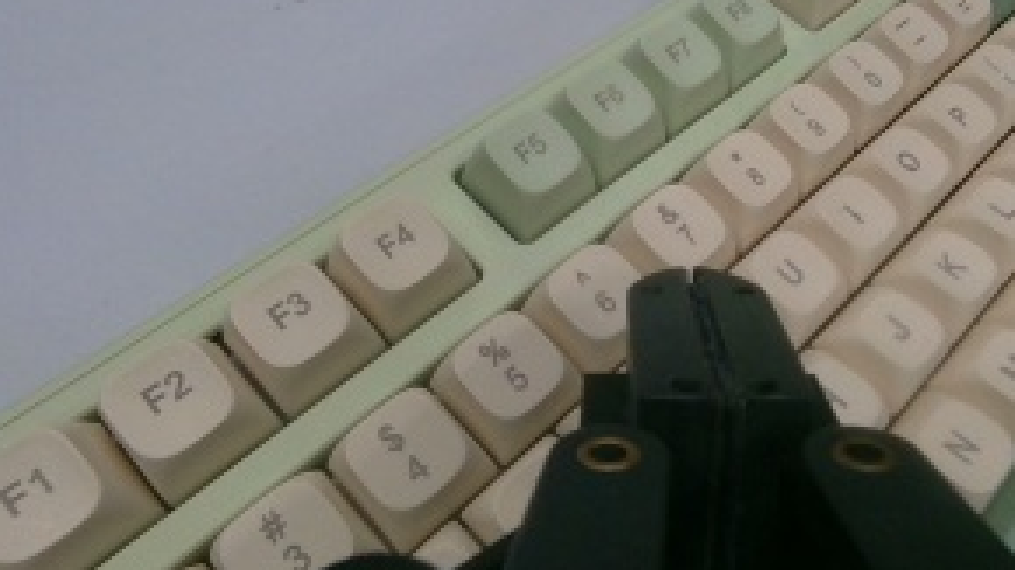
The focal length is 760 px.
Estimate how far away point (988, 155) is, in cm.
15.9
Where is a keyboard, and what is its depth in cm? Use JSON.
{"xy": [978, 113], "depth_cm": 15.6}
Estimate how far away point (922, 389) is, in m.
0.129
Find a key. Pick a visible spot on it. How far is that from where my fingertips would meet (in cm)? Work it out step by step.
Where the fingertips would meet: pixel (674, 341), depth ≈ 11.4 cm
Key: pixel (54, 501), depth ≈ 9.6 cm
Forward = object depth - fingertip depth = 9.6 - 11.4 = -1.8 cm
Right of the fingertips ≈ -8.0 cm
Down from the fingertips ≈ 1.9 cm
Distance = √(forward² + right² + down²) = √((-1.8)² + (-8.0)² + 1.9²) = 8.4 cm
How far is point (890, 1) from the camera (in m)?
0.175
